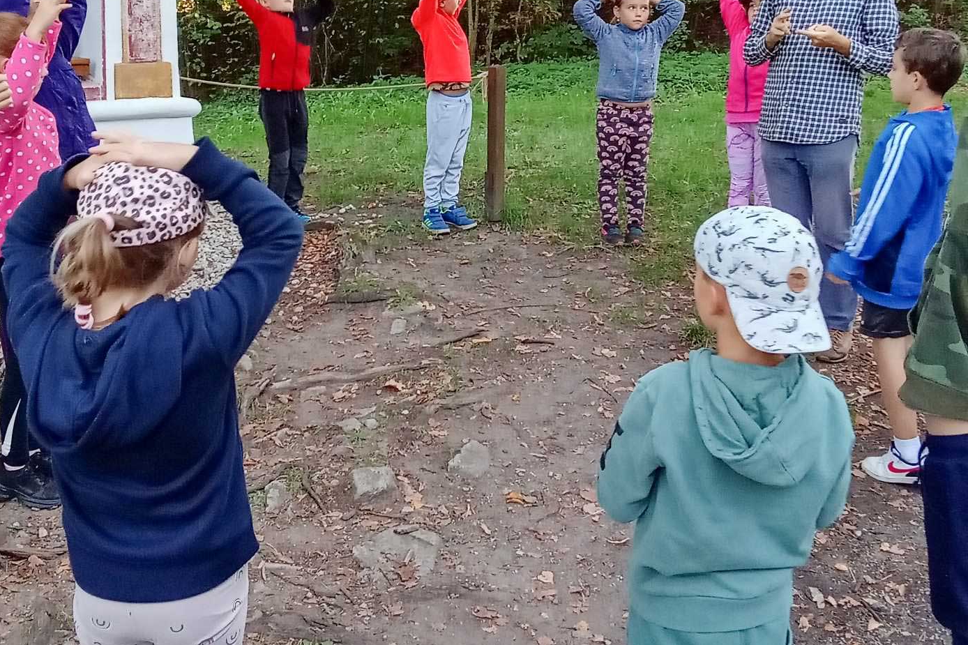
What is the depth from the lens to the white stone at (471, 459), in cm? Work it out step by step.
Edges: (448, 461), (490, 461)
True size across the line of sight ≈ 17.5 cm
Size in the image = 490 - 448 = 42 px
Focal length ≈ 1010 px
Depth = focal length · true size / size in the image = 1010 · 17.5 / 42 = 420.8 cm
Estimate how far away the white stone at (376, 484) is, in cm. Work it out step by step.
Edges: (351, 482), (395, 482)
True size across the line of sight ≈ 17.2 cm
Size in the image = 395 - 351 = 44 px
Depth = focal length · true size / size in the image = 1010 · 17.2 / 44 = 394.8 cm
